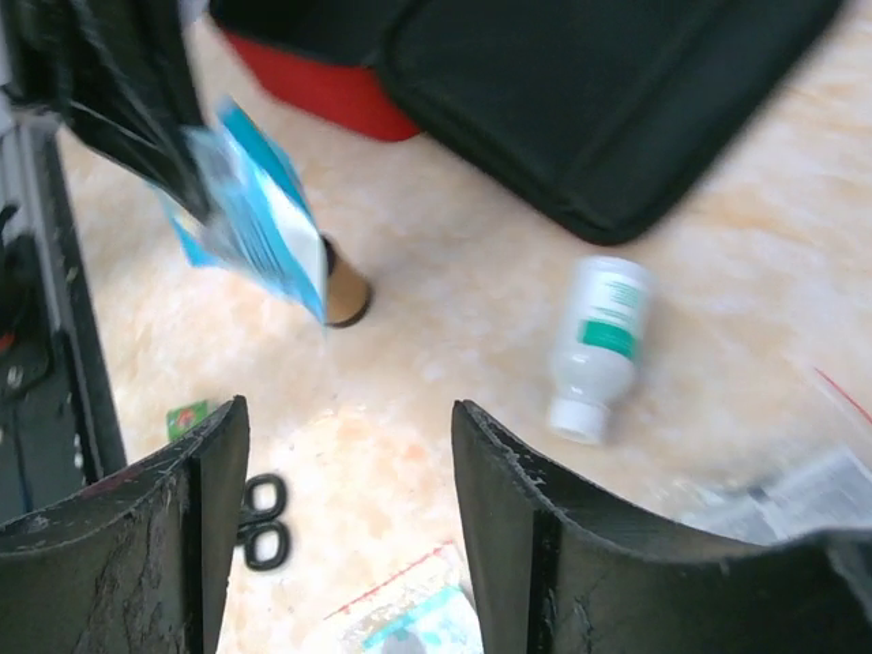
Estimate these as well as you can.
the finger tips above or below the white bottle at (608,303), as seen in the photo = below
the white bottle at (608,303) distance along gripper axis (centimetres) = 14
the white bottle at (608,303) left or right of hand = right
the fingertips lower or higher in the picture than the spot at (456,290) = lower
